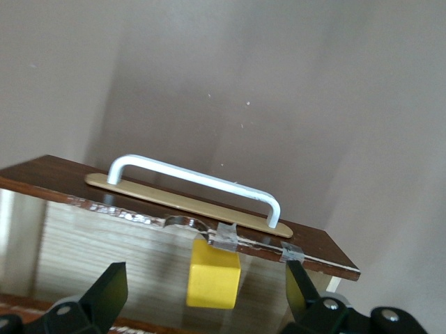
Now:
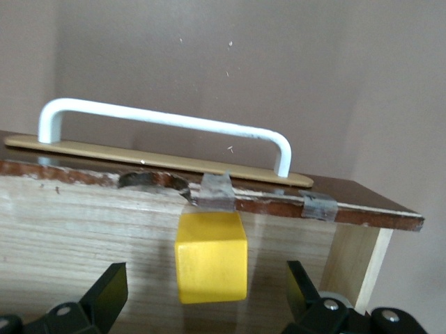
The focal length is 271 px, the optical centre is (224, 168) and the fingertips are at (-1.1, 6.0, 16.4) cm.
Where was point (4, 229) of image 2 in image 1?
[62, 232]
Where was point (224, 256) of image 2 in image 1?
[223, 278]
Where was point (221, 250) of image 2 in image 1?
[222, 274]
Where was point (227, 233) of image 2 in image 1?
[227, 262]
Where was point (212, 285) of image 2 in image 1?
[212, 296]
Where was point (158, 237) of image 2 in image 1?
[174, 253]
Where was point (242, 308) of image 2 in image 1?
[228, 313]
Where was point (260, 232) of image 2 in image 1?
[250, 259]
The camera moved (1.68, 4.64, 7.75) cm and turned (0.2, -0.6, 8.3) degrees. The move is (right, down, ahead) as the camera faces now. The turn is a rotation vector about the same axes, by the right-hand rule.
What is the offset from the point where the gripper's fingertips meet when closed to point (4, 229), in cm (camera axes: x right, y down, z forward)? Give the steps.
In image 1: (62, 232)
Lens distortion: small
Without the rotation = (62, 232) rotated by (-0.2, 0.6, -8.3) degrees = (77, 255)
Parallax in x = 77 - 4 = 73 px
Pixels from centre = 77 - 224 = -147 px
Depth = (focal length * move right - pixels from centre * move ahead) / parallax = (271 * 1.68 - (-147) * 7.75) / 73 = (455.28 - (-1139.25)) / 73 = 1594.53 / 73 = 21.8 cm
Right of the camera ~ -17.9 cm
Down from the camera ~ 5.0 cm
From the fingertips = (right, down, depth) - fingertips = (-17.9, 5.0, 21.8) - (-1.1, 6.0, 16.4) = (-16.8, -1.0, 5.4) cm
Would closing now pinch that exact spot? no
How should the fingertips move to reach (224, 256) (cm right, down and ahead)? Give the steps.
In image 1: (223, 278)
Lens distortion: small, but the shift is too small to rely on once the turn is undone
Depth ~ 18.0 cm
Right of the camera = (x - centre x) * depth / focal length = (224 - 224) * 18.0 / 271 = 0.0 cm
Down from the camera = (y - centre y) * depth / focal length = (256 - 168) * 18.0 / 271 = 5.8 cm
From the fingertips = (right, down, depth) - fingertips = (0.0, 5.8, 18.0) - (-1.1, 6.0, 16.4) = (1.1, -0.2, 1.6) cm
Would closing now pinch that exact spot? no
